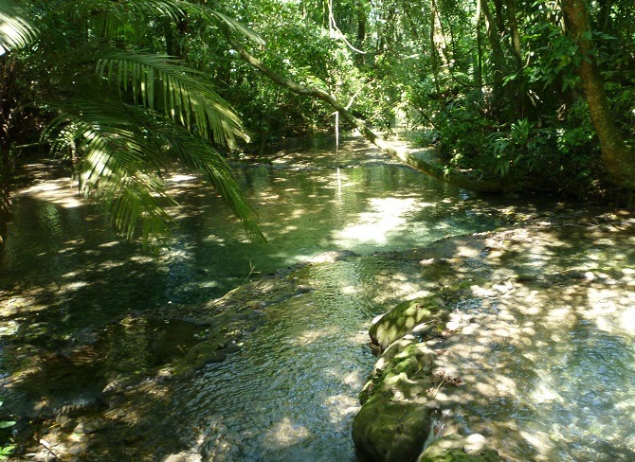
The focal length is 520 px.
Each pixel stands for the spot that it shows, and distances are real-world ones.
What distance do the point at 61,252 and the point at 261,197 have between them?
4.36 metres

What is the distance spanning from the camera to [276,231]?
8875mm

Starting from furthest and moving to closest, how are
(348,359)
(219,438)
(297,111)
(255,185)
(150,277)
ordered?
1. (297,111)
2. (255,185)
3. (150,277)
4. (348,359)
5. (219,438)

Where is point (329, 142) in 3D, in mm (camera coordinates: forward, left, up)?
(19141, -433, 3242)

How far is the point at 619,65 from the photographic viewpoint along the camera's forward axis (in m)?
8.27

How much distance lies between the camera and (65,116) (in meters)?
4.08

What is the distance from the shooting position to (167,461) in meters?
3.47

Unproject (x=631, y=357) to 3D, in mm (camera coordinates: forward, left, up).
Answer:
(3734, -2243, -903)

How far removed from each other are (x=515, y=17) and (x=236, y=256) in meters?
6.36

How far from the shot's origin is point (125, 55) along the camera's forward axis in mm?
4316

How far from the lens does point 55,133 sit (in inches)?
199

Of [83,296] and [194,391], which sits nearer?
[194,391]

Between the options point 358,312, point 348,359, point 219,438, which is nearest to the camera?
point 219,438

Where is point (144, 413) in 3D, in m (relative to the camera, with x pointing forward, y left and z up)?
(4.04, 1.33, -1.41)

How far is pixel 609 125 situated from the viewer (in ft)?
23.3

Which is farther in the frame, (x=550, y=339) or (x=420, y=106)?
(x=420, y=106)

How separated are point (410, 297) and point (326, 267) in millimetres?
1892

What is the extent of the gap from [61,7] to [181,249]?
4.45 meters

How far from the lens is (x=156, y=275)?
7207 mm

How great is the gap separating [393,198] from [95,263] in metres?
5.82

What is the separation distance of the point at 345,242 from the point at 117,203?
475 cm

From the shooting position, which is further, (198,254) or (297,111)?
(297,111)

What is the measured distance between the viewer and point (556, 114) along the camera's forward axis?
366 inches
